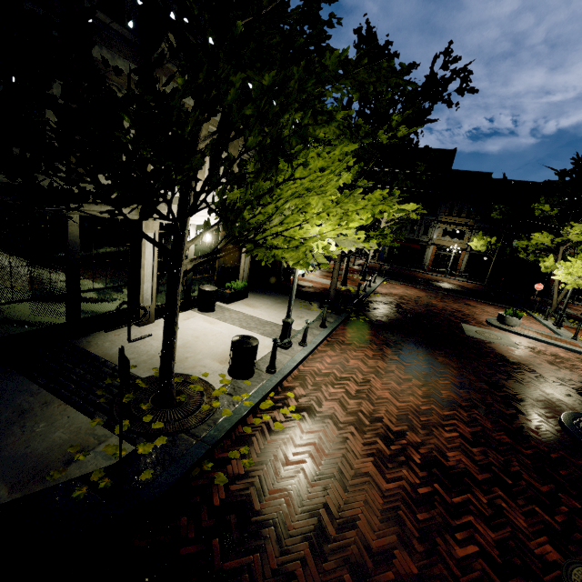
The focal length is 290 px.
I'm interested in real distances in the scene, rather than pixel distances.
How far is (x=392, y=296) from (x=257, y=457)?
15.9m

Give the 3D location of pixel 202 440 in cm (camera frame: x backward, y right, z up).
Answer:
(-470, -143, -242)

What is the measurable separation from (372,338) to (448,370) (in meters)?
2.64

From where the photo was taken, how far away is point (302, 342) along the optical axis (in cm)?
881

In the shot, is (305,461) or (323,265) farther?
(305,461)

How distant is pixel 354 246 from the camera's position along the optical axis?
4652 mm

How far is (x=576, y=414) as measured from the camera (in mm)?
7465

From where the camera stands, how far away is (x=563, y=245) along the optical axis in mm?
18250

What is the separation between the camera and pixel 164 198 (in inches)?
197

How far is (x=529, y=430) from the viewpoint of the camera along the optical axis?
6.70m

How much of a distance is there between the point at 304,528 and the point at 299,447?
1361 mm

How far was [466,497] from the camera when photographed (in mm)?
4633

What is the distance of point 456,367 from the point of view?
31.0ft

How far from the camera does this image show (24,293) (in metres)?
6.03

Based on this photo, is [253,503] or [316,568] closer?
[316,568]

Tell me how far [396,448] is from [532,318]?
19180mm

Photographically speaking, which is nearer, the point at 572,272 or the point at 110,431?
the point at 110,431

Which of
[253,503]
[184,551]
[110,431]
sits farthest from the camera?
[110,431]

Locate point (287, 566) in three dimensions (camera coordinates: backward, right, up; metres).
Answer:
(-3.34, -0.04, -3.16)

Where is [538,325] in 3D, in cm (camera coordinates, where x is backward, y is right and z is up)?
(-1738, 1480, -204)

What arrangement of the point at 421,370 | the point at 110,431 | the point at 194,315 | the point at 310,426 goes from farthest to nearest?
the point at 194,315 > the point at 421,370 > the point at 310,426 > the point at 110,431

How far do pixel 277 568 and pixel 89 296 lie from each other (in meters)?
7.01

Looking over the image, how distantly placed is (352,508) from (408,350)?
698 cm
